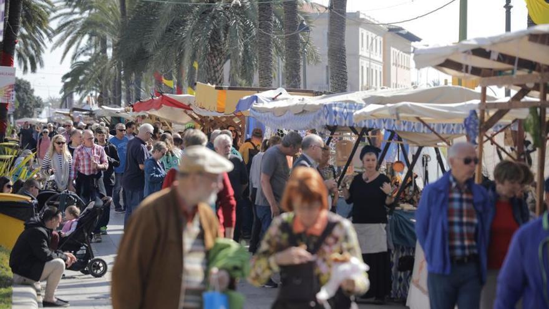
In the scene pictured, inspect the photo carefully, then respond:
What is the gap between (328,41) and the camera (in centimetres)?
2248

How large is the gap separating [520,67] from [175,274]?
3.63 meters

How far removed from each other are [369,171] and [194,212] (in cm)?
461

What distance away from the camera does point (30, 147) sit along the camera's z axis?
29984 mm

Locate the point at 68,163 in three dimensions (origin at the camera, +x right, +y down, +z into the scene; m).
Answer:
(-3.29, 0.15, 13.38)

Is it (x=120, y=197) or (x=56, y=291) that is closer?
(x=56, y=291)

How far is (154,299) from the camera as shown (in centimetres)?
434

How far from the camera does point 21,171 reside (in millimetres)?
15438

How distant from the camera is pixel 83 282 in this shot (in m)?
10.4

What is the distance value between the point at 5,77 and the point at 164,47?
13357mm

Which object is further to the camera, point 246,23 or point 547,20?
point 246,23

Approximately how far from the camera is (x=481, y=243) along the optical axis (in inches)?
227

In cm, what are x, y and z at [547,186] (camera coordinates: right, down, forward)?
(307, 36, 941)

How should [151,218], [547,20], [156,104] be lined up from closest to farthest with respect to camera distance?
1. [151,218]
2. [547,20]
3. [156,104]

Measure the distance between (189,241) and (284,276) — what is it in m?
0.62

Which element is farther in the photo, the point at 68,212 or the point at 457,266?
the point at 68,212

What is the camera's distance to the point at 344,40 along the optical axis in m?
22.2

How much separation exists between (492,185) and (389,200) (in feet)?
6.82

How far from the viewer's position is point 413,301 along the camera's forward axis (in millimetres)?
8531

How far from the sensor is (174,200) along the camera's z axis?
432cm

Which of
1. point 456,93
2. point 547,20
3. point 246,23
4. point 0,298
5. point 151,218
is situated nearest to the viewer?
point 151,218

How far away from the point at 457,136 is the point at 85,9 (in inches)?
1702

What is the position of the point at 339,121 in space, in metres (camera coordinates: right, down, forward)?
(0.76, -0.38, 9.73)
